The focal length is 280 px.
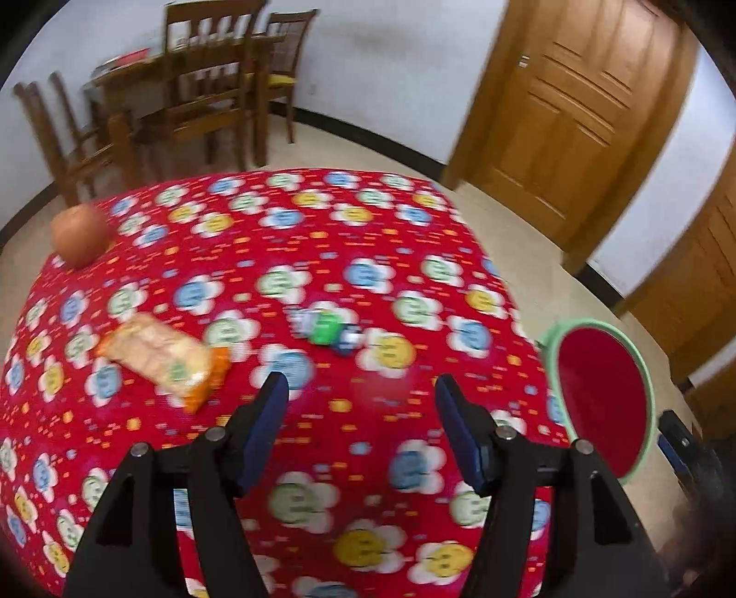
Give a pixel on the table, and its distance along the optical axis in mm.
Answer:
(321, 257), 243 mm

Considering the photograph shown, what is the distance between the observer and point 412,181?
1.198 ft

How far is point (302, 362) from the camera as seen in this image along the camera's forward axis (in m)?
0.181

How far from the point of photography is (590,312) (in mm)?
1177

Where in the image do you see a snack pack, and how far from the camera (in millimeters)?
(166, 356), 141 millimeters

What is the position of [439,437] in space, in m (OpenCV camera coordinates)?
(0.047, 0.090, 0.165)

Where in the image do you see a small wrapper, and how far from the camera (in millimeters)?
(329,329), 182 millimeters

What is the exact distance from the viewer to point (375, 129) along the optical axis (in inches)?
62.30

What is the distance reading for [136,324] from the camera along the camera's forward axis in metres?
0.151

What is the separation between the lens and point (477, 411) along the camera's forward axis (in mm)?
85

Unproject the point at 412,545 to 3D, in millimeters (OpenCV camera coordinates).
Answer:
(27, 144, 117)

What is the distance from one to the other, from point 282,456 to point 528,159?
1.786 meters

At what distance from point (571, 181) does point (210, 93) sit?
1.837 metres

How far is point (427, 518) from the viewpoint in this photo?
130mm

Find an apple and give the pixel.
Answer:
(79, 234)

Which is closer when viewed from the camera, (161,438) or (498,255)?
(161,438)

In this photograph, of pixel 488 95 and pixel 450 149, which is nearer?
pixel 488 95

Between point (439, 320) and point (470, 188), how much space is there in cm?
168.2

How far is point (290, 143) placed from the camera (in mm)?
1579

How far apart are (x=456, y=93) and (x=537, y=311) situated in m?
1.172

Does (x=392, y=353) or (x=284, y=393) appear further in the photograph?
(x=392, y=353)
